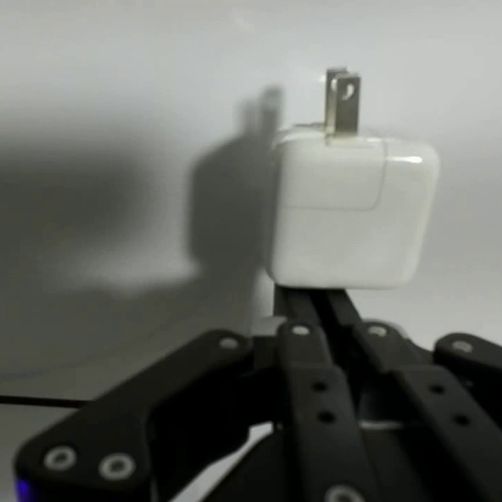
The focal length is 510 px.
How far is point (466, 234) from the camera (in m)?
0.213
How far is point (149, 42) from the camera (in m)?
0.164
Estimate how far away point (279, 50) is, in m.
0.169
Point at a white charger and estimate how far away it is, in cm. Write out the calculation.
Location: (355, 178)
Edges: (272, 174), (435, 187)
Span in pixels = √((435 - 272)² + (187 - 174)²) = 164 px
Real span ≈ 4.4 cm
Distance = focal length × real span / span in pixels = 510 × 4.4 / 164 = 13.7 cm
